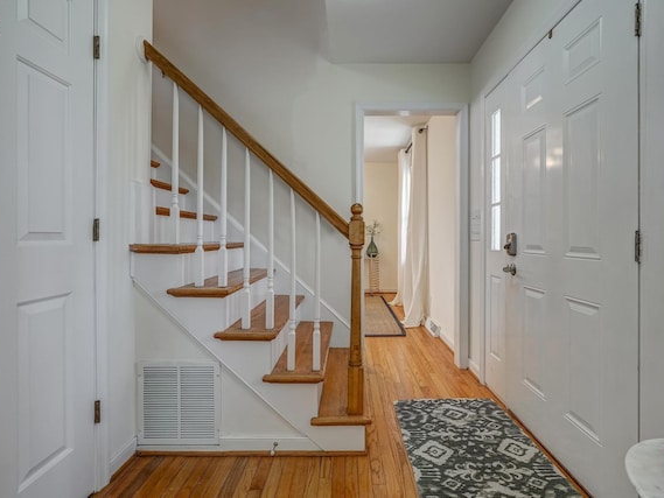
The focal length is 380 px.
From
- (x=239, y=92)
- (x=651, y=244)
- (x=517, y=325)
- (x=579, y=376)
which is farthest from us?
(x=239, y=92)

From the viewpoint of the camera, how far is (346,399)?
79.2 inches

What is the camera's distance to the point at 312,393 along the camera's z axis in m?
1.82

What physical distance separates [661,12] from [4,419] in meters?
2.34

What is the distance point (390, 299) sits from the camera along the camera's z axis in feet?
21.8

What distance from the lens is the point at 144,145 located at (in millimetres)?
1925

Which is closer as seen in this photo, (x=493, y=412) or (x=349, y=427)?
(x=349, y=427)

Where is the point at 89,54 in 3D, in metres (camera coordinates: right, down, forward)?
(-0.99, -0.79, 1.55)

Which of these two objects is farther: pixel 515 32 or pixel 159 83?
pixel 159 83

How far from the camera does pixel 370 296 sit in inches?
267

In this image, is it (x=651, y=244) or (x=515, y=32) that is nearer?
(x=651, y=244)

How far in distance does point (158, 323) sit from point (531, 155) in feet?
6.83

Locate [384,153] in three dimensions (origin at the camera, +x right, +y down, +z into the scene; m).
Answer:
(0.90, -1.64, 6.48)

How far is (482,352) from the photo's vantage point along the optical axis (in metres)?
2.69

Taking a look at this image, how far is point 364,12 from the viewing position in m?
2.33

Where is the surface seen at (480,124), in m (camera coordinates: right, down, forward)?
(1.07, -0.90, 2.72)

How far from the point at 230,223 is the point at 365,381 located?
1.56 metres

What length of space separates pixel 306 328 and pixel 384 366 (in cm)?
87

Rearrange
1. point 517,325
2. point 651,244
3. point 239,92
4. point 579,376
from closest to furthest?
point 651,244, point 579,376, point 517,325, point 239,92

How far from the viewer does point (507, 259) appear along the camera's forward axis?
7.45 feet

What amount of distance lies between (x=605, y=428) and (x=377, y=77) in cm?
260

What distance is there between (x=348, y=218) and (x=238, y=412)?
1.58 m

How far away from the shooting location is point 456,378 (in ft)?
9.21
